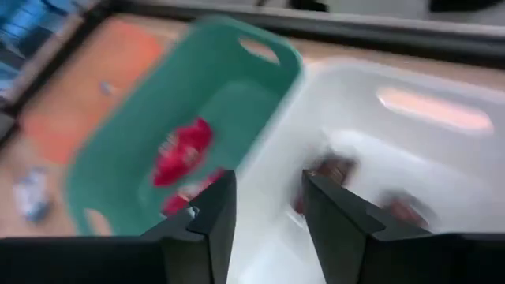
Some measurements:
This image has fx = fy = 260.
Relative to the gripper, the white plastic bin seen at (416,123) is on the right.
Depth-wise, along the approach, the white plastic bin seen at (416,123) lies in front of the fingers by 6.0 centimetres.
